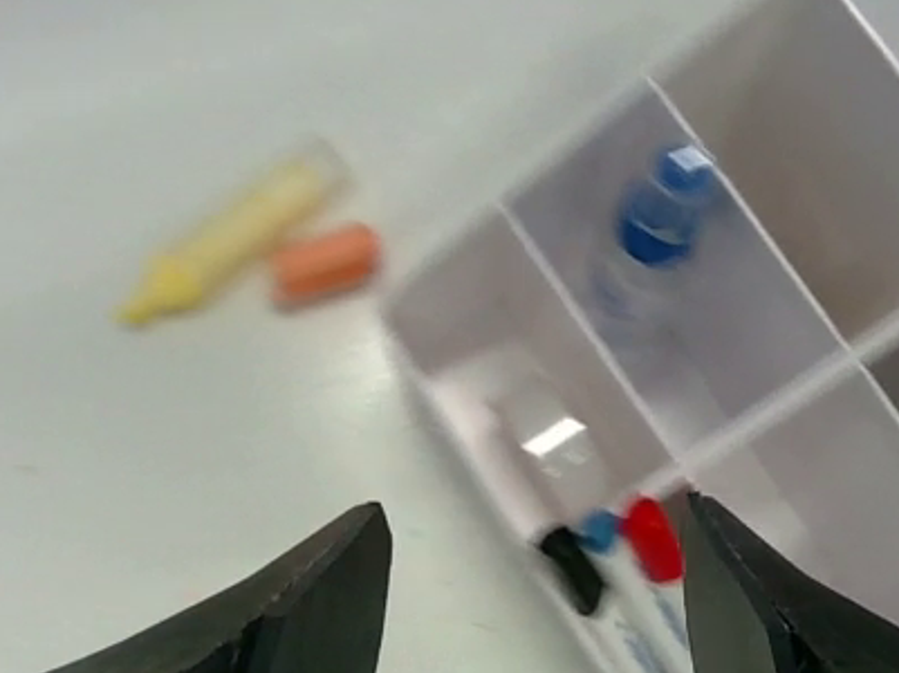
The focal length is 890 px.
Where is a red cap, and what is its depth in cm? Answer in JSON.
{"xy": [646, 528], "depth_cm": 24.3}
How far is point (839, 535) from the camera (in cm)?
30.7
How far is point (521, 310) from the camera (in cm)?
30.8
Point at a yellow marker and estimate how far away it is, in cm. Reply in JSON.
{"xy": [193, 270], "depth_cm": 32.7}
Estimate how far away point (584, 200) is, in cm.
27.0
